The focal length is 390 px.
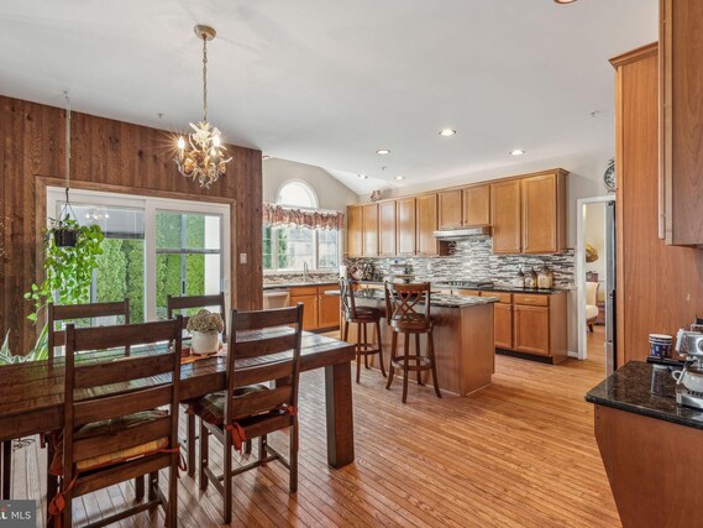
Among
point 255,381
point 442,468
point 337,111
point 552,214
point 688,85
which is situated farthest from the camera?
point 552,214

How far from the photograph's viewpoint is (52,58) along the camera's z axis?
2.54 m

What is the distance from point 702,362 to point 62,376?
101 inches

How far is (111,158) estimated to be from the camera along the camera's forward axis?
12.0 feet

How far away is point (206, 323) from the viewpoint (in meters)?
2.20

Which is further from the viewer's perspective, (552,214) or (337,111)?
(552,214)

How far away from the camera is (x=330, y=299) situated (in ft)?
22.0

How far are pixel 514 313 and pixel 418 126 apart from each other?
2.66 meters

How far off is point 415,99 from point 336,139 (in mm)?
1235

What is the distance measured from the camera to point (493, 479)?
89.8 inches

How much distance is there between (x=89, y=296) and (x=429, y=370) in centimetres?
325

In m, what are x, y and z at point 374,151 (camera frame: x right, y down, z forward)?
(0.29, -1.38, 4.84)

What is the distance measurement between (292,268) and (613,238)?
513cm

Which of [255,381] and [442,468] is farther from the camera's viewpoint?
[442,468]

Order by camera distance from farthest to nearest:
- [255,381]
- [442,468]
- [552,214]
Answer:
[552,214] → [442,468] → [255,381]

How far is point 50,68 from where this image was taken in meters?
2.68

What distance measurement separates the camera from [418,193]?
21.4ft

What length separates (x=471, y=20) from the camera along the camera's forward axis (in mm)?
2168

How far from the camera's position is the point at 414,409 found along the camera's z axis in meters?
3.33

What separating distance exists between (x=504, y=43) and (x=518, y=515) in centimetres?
262

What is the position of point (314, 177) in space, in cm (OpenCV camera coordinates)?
(-68, -157, 714)

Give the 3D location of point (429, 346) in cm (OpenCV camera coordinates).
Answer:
(71, 75, 360)

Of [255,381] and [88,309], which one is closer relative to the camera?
[255,381]
